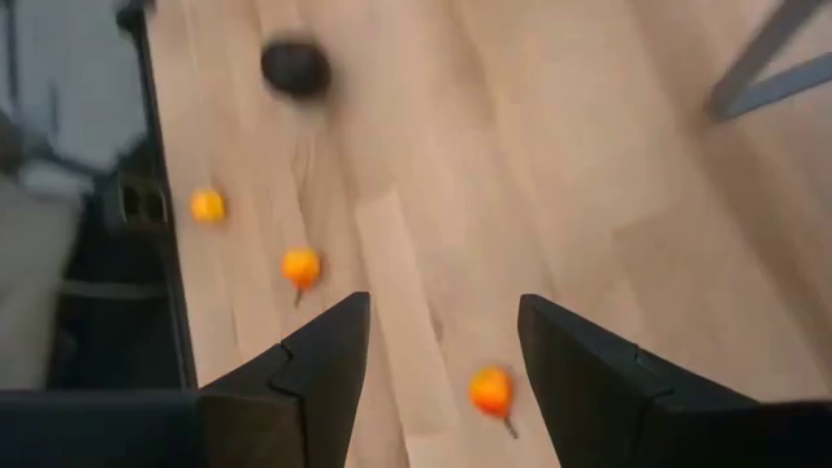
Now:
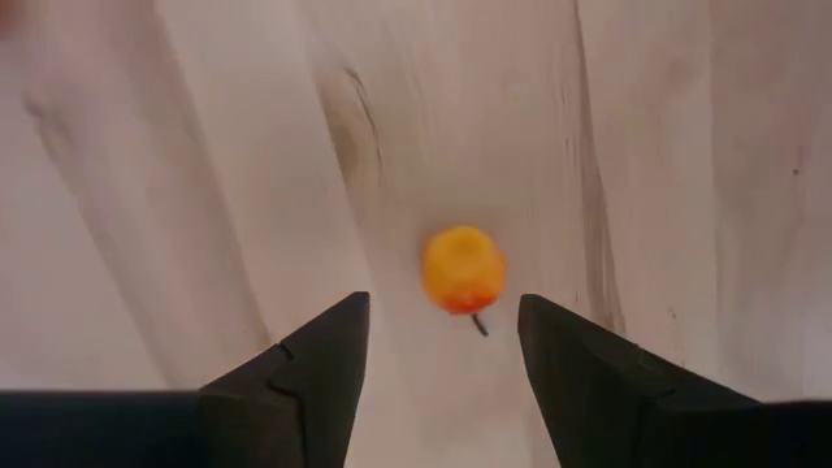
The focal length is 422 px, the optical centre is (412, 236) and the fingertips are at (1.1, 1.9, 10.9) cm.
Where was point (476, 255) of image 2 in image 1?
[495, 379]
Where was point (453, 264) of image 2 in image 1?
[483, 384]
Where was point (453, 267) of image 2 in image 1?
[483, 385]
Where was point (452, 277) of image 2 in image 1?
[484, 391]
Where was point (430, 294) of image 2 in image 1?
[475, 401]
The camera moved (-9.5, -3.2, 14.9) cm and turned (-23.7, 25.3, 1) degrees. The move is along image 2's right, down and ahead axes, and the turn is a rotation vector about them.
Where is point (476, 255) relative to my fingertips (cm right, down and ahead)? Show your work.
Match in image 1: (495, 379)
Lens distortion: small
Without the rotation = (495, 379) rotated by (23.7, -25.3, -1) degrees = (304, 197)
Parallax in x = 304 - 476 = -172 px
Pixels from centre = 304 - 412 = -108 px
Depth = (focal length * move right - pixels from centre * move ahead) / parallax = (422 * (-9.5) - (-108) * 14.9) / (-172) = (-4009 - (-1609.2)) / (-172) = -2399.8 / (-172) = 14.0 cm
Right of the camera = (x - centre x) * depth / focal length = (476 - 412) * 14.0 / 422 = 2.1 cm
Down from the camera = (y - centre y) * depth / focal length = (255 - 236) * 14.0 / 422 = 0.6 cm
Offset = (right, down, depth) - fingertips = (2.1, 0.6, 14.0) - (1.1, 1.9, 10.9) = (1.0, -1.3, 3.1) cm
Would closing now pinch that exact spot? no
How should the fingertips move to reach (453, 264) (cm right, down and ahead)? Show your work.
Match in image 1: (483, 384)
Lens distortion: small
Without the rotation = (483, 384) rotated by (23.7, -25.3, -1) degrees = (292, 203)
Parallax in x = 292 - 453 = -161 px
Pixels from centre = 292 - 412 = -120 px
Depth = (focal length * move right - pixels from centre * move ahead) / parallax = (422 * (-9.5) - (-120) * 14.9) / (-161) = (-4009 - (-1788)) / (-161) = -2221 / (-161) = 13.8 cm
Right of the camera = (x - centre x) * depth / focal length = (453 - 412) * 13.8 / 422 = 1.3 cm
Down from the camera = (y - centre y) * depth / focal length = (264 - 236) * 13.8 / 422 = 0.9 cm
Offset = (right, down, depth) - fingertips = (1.3, 0.9, 13.8) - (1.1, 1.9, 10.9) = (0.2, -1.0, 2.9) cm
Would closing now pinch that exact spot? no
